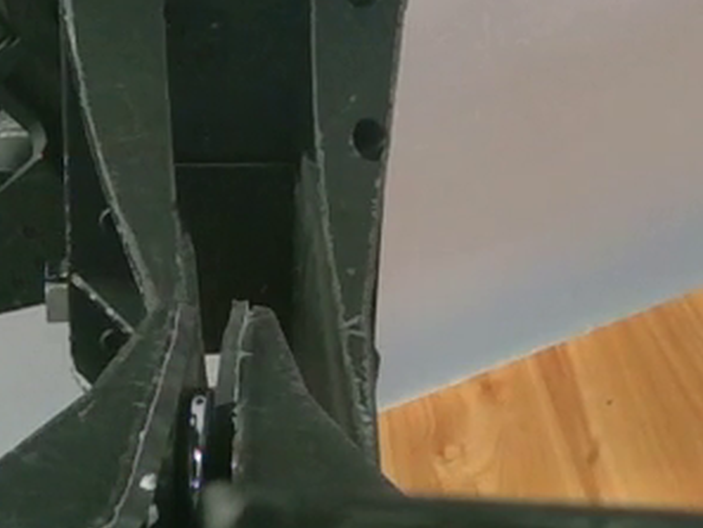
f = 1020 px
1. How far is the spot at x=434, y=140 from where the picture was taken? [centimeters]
74.0cm
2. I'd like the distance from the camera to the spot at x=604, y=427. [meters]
0.700m
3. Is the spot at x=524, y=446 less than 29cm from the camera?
no
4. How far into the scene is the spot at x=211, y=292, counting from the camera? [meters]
0.218m
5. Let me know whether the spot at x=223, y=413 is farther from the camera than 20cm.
no
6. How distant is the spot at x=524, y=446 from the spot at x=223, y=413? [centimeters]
63.9cm
